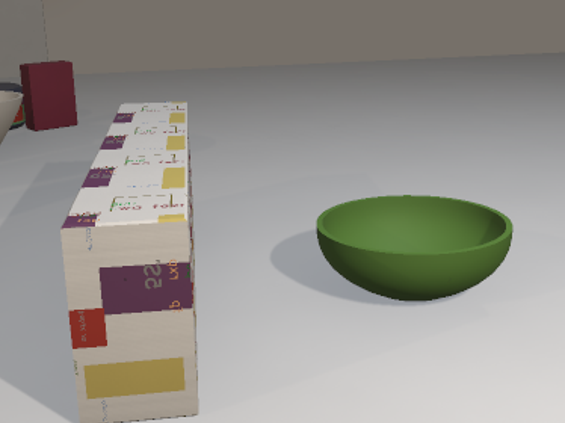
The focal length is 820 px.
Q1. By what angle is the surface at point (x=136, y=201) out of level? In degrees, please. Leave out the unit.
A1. 0

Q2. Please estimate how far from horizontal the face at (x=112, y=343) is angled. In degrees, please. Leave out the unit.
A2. 90

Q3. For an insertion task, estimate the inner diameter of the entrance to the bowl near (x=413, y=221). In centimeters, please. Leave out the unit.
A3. 8

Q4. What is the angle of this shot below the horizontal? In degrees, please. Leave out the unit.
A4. 17

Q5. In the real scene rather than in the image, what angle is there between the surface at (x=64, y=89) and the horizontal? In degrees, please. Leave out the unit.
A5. 90

